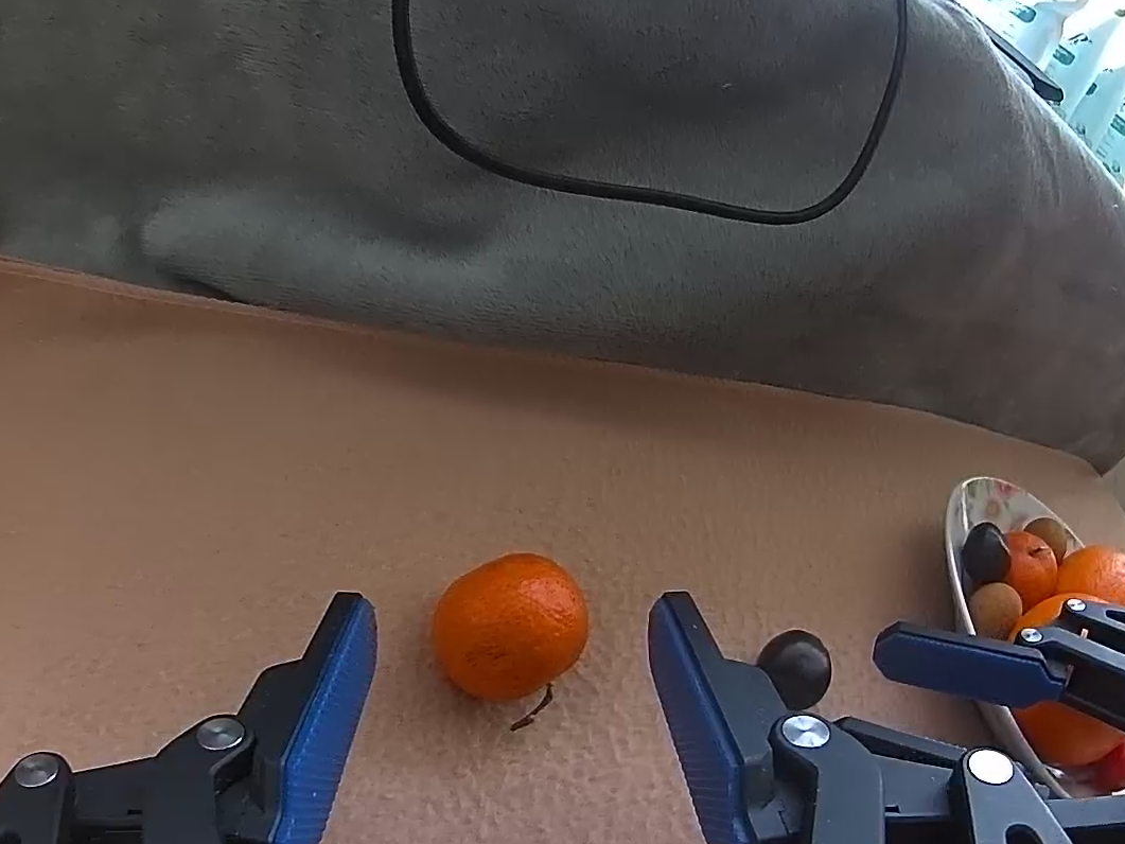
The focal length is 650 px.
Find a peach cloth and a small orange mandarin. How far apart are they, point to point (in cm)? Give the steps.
Peach cloth: pixel (103, 475), depth ≈ 15.4 cm
Small orange mandarin: pixel (511, 626), depth ≈ 13.8 cm
Difference across the image ≈ 11.6 cm
Depth difference = 15.4 - 13.8 = 1.6 cm
Total distance = √(difference across the image² + depth difference²) = √(11.6² + 1.6²) = 11.7 cm
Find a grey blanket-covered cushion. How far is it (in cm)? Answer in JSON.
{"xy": [432, 51], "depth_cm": 15.2}
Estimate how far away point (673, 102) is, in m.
0.172
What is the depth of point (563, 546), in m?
0.191
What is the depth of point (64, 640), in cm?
12.2
